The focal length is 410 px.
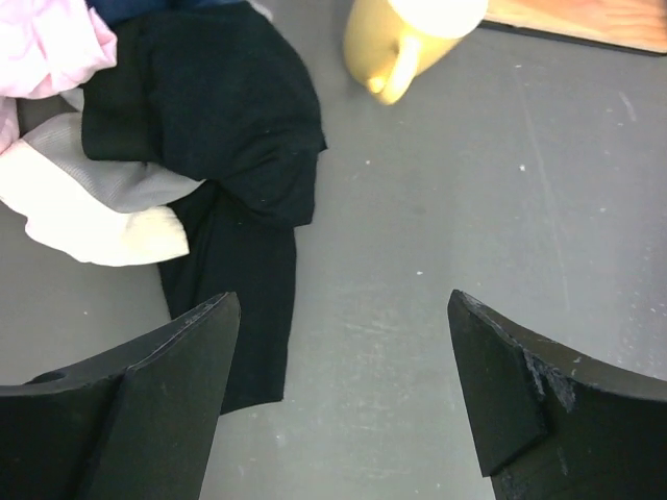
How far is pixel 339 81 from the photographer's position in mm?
349

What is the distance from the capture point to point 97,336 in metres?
0.276

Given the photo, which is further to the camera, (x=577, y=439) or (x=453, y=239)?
(x=453, y=239)

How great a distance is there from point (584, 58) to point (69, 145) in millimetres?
502

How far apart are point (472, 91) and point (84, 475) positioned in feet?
1.367

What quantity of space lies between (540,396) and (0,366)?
316 mm

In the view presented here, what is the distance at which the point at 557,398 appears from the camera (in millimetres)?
72

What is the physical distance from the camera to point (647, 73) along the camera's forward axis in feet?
1.566

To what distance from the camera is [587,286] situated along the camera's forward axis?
421mm

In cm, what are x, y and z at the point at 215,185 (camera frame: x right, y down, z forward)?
(-9.0, -4.7, 29.6)

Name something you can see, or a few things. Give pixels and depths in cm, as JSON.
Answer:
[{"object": "pale beige cloth", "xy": [100, 225], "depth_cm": 24.2}, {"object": "underwear", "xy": [47, 42], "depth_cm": 21.8}]

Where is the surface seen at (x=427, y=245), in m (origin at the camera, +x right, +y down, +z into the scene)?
(0.079, -0.005, 0.364)

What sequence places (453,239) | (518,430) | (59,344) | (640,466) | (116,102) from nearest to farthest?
(640,466)
(518,430)
(116,102)
(59,344)
(453,239)

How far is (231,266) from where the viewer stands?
0.297 m

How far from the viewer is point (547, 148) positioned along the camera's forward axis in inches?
16.48

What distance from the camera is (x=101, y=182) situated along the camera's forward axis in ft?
0.799

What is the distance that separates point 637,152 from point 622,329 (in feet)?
0.665

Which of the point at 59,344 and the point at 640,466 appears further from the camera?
the point at 59,344
